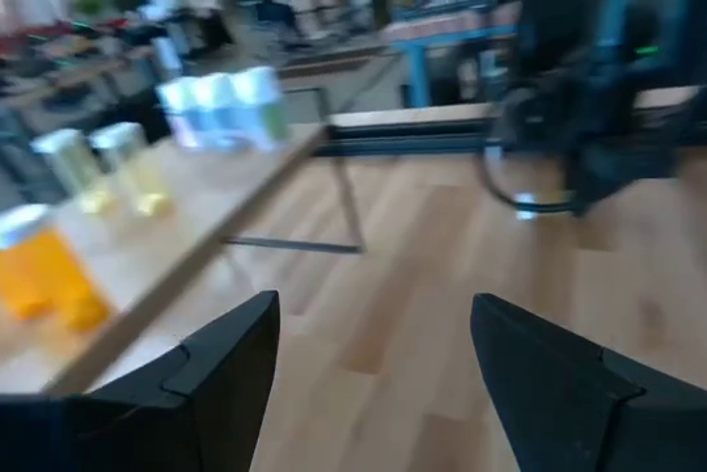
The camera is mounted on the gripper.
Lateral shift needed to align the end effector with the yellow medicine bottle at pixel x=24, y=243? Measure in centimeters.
Maybe 15 cm to the left.

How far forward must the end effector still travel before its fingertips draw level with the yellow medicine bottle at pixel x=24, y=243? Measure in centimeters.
8 cm in the pointing direction.

